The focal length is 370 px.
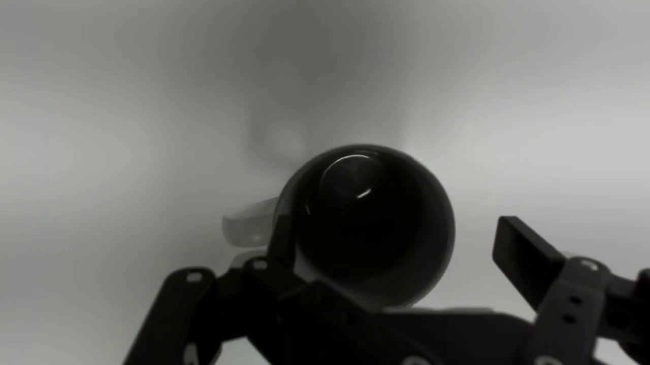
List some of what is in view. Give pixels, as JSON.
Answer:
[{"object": "cup", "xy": [365, 253]}]

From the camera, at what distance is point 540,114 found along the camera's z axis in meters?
0.279

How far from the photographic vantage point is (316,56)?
0.279 m

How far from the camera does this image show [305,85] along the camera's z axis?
11.13 inches

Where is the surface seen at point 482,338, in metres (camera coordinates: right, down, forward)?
(0.036, 0.036, 0.087)

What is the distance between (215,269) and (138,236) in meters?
0.069

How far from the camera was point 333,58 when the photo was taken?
27.8 centimetres

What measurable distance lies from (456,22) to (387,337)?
0.846 feet

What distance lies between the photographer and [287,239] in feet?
0.441

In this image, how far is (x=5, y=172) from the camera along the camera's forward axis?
0.306m

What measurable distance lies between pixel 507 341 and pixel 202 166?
0.851 ft

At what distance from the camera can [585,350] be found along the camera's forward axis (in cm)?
7.3

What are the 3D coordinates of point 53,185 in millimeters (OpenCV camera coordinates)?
(-225, 1, 306)

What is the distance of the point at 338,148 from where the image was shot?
0.923ft

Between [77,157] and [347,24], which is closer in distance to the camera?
[347,24]

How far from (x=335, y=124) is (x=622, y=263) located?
25.3 centimetres

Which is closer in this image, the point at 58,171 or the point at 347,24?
the point at 347,24

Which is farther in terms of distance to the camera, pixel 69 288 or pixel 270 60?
pixel 69 288
